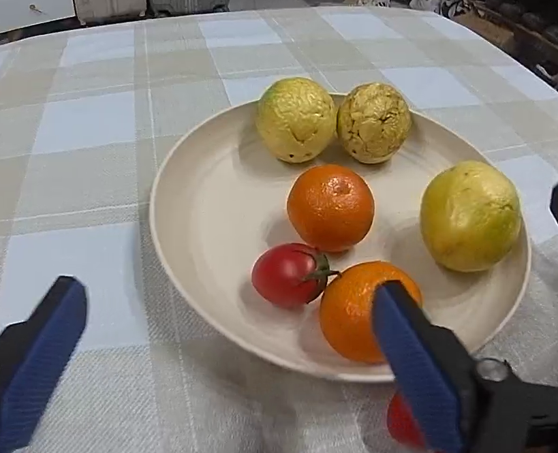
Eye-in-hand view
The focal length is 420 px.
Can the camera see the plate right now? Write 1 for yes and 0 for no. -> 1
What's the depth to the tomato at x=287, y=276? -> 7.4 inches
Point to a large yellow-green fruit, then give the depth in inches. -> x=471, y=216, 7.5 inches
